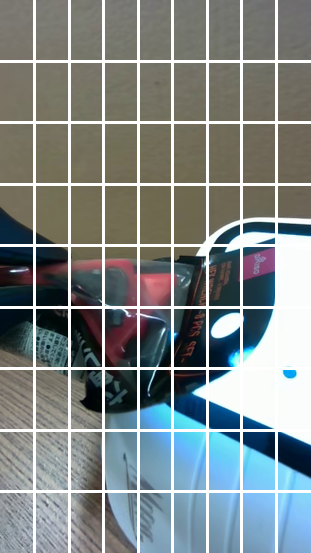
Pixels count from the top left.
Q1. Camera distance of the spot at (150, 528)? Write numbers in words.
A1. eighty-five millimetres

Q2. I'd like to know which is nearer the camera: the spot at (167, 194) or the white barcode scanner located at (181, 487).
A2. the white barcode scanner located at (181, 487)

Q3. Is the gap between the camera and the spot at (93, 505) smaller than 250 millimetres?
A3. yes

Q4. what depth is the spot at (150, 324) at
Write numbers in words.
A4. eighty-seven millimetres

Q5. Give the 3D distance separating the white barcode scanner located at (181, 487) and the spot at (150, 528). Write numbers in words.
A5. twenty-four millimetres

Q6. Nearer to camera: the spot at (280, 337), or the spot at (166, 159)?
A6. the spot at (280, 337)

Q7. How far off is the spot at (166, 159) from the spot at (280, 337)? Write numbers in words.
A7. one hundred ninety millimetres

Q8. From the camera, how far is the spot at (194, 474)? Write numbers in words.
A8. seventy-two millimetres

